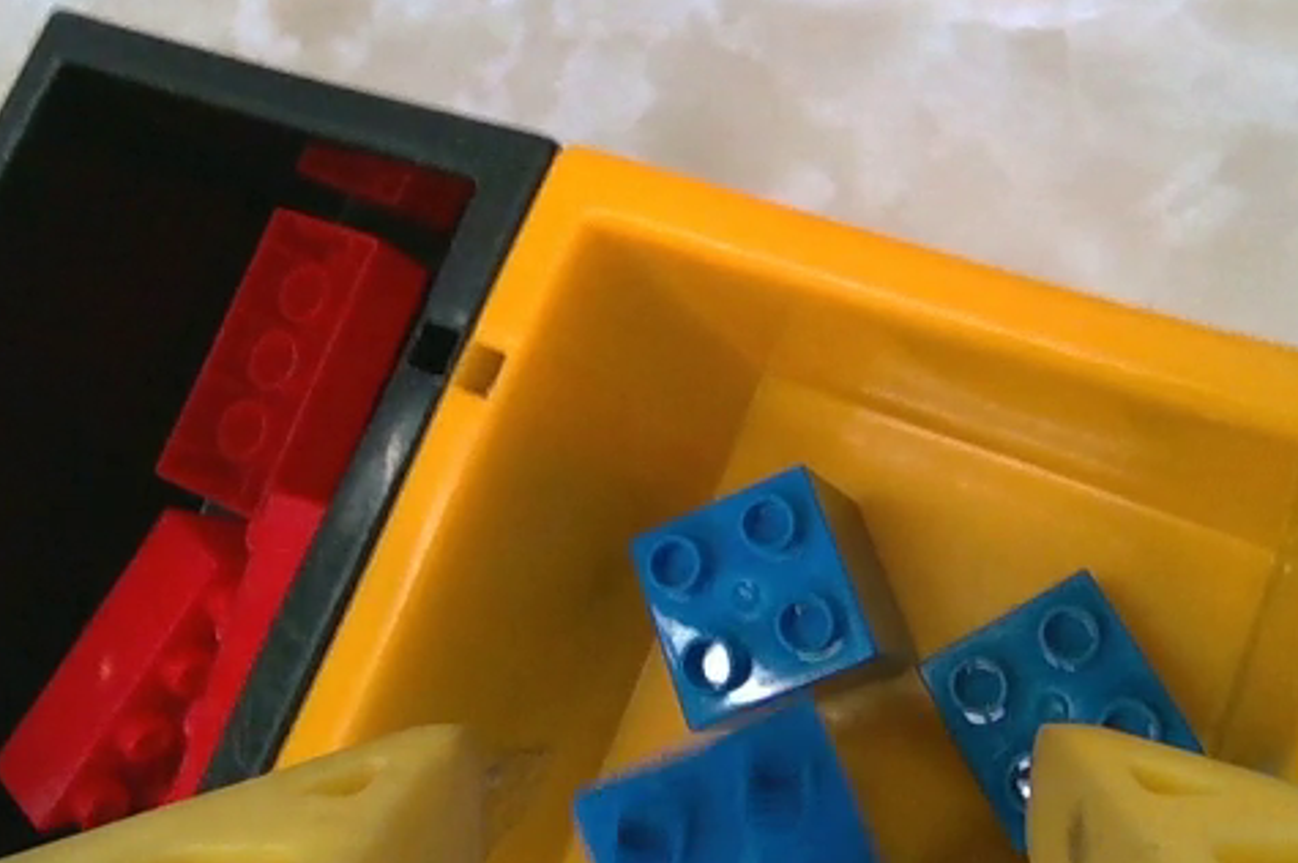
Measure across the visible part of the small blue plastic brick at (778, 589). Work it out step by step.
Real size ≈ 3.9 cm
Endpoints: (655, 631), (876, 557)
Apparent size = √((876 - 655)² + (631 - 557)²) = 233 px
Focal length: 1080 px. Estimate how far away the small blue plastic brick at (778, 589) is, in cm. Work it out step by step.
Distance from the camera = focal length · real size / apparent size = 1080 · 3.9 / 233 = 18.1 cm
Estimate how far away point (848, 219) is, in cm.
22.3
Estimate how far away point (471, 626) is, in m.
0.152
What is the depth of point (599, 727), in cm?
19.8
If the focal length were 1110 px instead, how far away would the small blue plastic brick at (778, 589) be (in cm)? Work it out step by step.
Distance from the camera = focal length · real size / apparent size = 1110 · 3.9 / 233 = 18.6 cm
